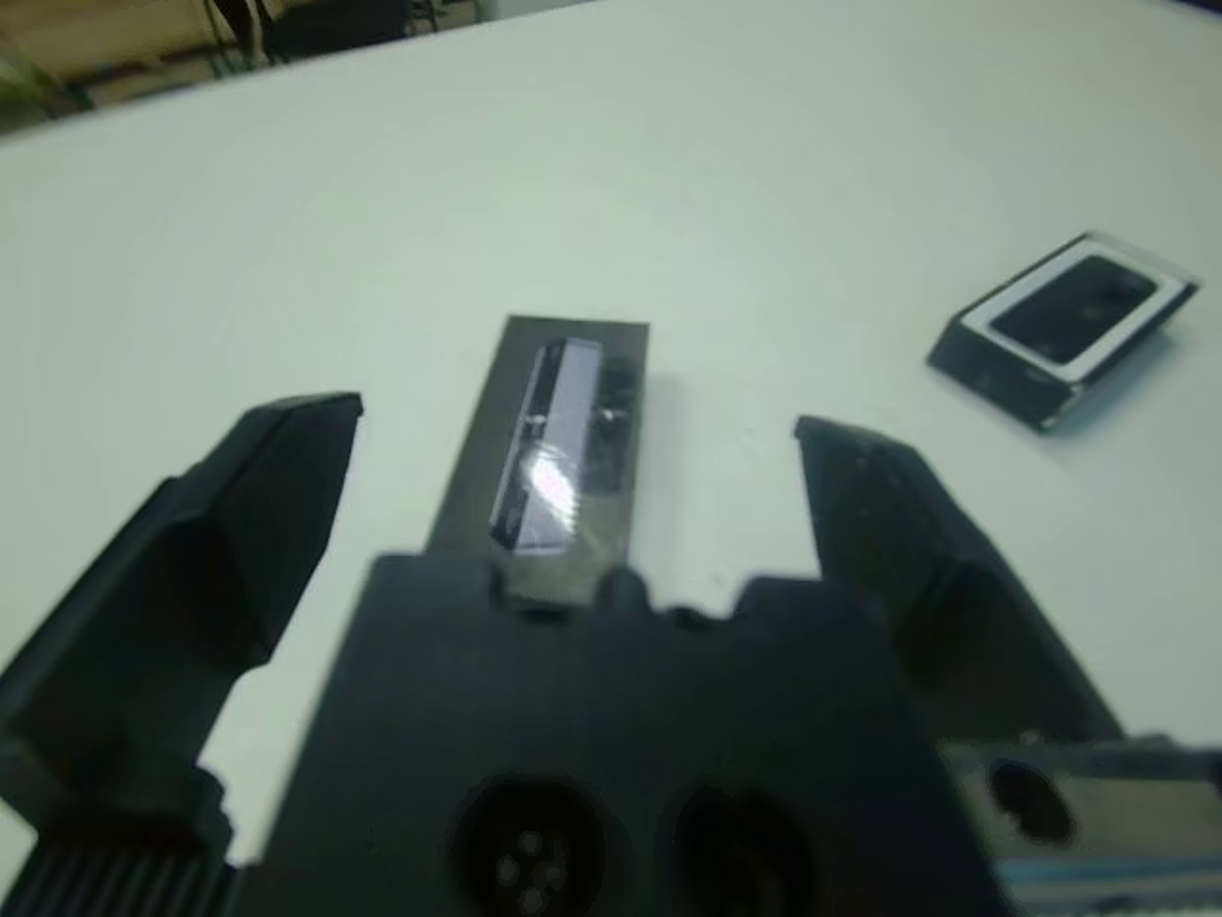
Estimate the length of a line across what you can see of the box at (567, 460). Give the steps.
Real size ≈ 5.1 cm
Edge pixels: (460, 451), (635, 467)
Size in pixels = √((635 - 460)² + (467 - 451)²) = 176 px
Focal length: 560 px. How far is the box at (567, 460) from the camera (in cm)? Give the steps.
Depth = focal length · real size / size in pixels = 560 · 5.1 / 176 = 16.2 cm
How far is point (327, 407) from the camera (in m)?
0.10
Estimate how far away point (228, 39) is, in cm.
182.3
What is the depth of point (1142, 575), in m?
0.16
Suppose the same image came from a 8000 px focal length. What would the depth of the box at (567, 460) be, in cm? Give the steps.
Depth = focal length · real size / size in pixels = 8000 · 5.1 / 176 = 231.8 cm
